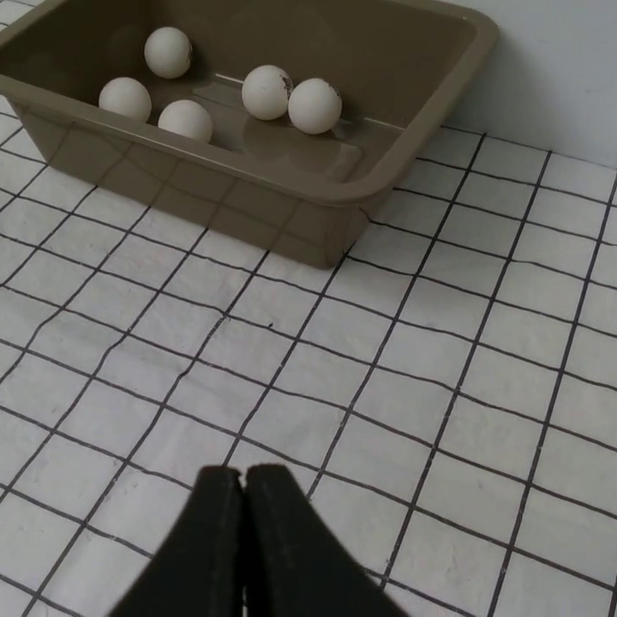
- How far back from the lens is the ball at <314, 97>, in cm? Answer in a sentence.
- Seen from the camera, the ball at <314, 97> lies at a depth of 58.8 cm.
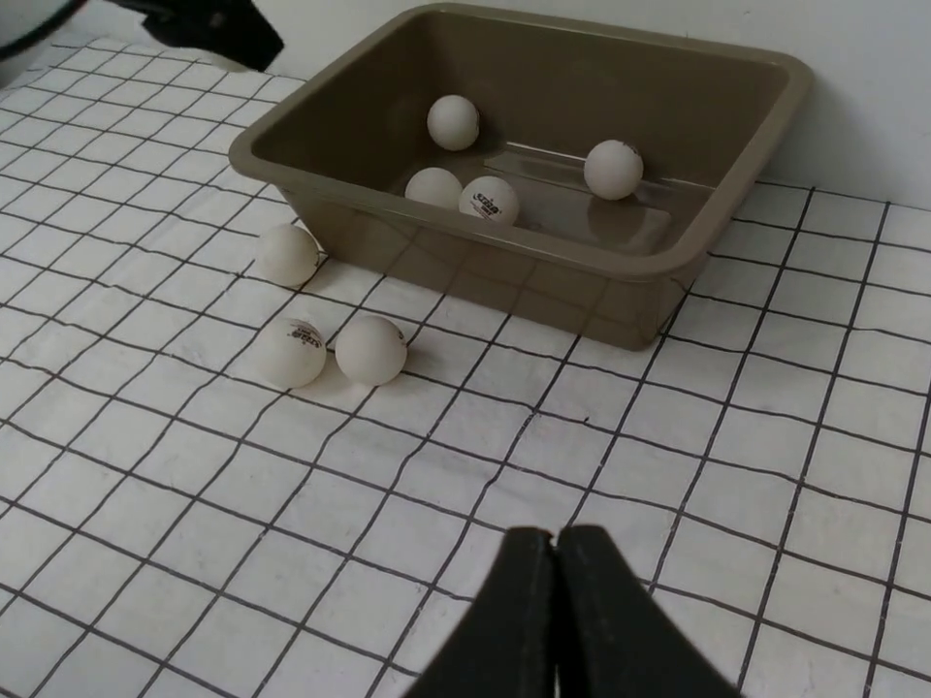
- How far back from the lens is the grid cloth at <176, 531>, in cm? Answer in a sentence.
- Seen from the camera, the grid cloth at <176, 531> lies at a depth of 46.4 cm.
